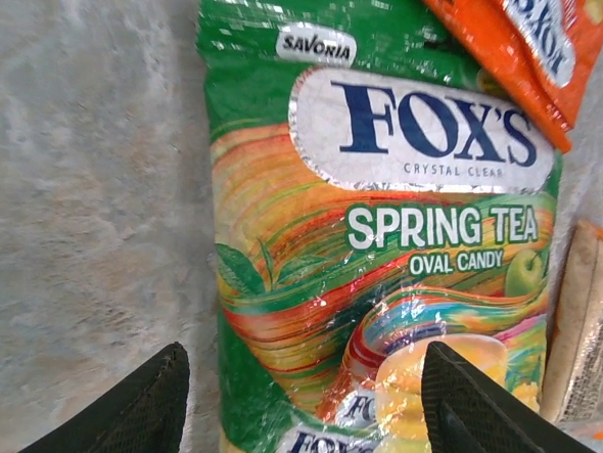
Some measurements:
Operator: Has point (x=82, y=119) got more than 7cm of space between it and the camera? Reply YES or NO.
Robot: YES.
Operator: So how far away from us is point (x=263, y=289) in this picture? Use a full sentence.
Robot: The distance between the lens and point (x=263, y=289) is 9.5cm.
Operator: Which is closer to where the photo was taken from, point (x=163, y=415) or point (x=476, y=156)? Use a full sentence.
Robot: The nearer to the camera, of point (x=163, y=415) and point (x=476, y=156), is point (x=163, y=415).
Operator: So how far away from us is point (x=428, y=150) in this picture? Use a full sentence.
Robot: From the lens, point (x=428, y=150) is about 10.8cm away.
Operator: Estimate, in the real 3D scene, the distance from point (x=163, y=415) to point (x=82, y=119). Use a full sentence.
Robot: Measured point to point, point (x=163, y=415) and point (x=82, y=119) are 7.1cm apart.
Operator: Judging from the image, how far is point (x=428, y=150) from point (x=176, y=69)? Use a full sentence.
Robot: The segment joining point (x=428, y=150) and point (x=176, y=69) has a length of 7.0cm.
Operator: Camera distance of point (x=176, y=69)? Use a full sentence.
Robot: Point (x=176, y=69) lies at roughly 10.3cm from the camera.
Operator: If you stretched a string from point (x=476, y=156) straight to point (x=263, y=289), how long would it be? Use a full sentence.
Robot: Point (x=476, y=156) and point (x=263, y=289) sit about 7.3cm from each other.
